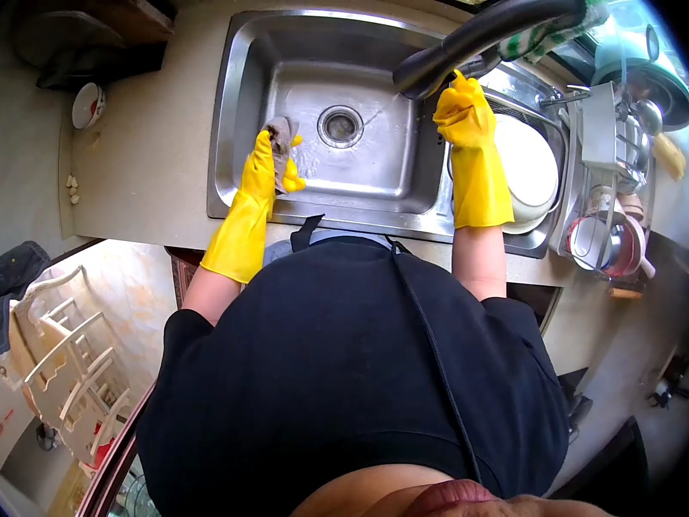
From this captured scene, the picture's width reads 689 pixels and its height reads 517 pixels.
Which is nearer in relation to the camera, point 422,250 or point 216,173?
point 216,173

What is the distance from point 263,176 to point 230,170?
133 millimetres

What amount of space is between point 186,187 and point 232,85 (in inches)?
8.59

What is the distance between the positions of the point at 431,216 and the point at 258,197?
1.073 ft

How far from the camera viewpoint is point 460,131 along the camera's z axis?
1.063ft

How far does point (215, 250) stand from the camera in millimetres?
344

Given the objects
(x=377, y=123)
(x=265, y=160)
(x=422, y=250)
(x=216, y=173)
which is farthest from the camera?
(x=377, y=123)

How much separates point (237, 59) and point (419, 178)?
0.497 m

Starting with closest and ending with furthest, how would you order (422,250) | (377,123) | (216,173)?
(216,173)
(422,250)
(377,123)

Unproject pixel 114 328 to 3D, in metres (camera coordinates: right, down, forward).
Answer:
(-1.836, 0.578, 1.477)

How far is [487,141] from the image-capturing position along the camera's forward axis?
0.303 meters

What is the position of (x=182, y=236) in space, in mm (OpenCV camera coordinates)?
(-332, -46, 472)

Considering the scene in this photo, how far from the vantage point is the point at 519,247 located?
51.2cm

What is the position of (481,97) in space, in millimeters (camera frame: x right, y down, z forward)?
(203, -230, 294)

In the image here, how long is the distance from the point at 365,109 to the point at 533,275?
59.7cm

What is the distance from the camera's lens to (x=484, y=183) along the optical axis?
1.004ft

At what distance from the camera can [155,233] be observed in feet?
1.551

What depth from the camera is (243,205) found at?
362 millimetres

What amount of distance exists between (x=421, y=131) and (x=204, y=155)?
19.60 inches

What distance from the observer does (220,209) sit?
1.481 feet

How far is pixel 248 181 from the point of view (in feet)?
1.198
